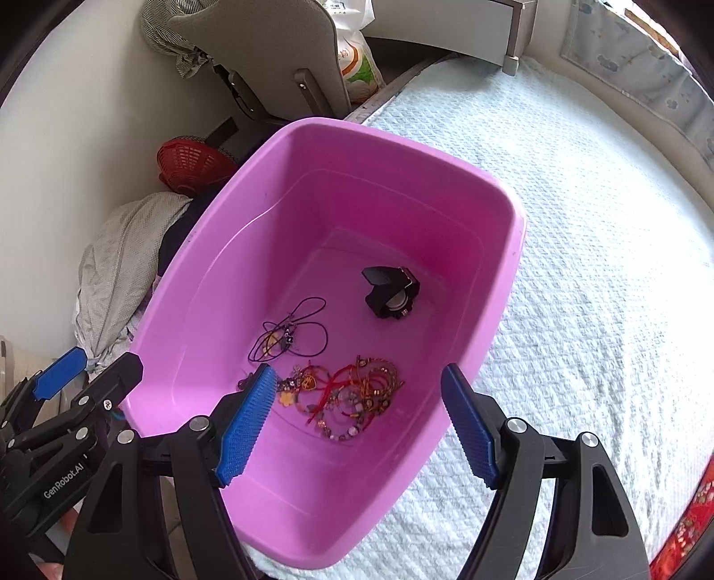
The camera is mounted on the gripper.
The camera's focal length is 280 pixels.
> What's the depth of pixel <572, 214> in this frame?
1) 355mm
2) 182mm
1) 355mm
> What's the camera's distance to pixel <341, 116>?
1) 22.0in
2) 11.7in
1) 22.0in
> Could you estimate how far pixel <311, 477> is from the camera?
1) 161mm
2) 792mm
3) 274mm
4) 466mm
3) 274mm
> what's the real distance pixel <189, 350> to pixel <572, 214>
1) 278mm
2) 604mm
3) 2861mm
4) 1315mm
2) 604mm
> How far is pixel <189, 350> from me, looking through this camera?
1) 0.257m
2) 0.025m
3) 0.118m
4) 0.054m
1) 0.257m
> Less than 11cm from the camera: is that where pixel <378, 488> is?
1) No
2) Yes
1) No
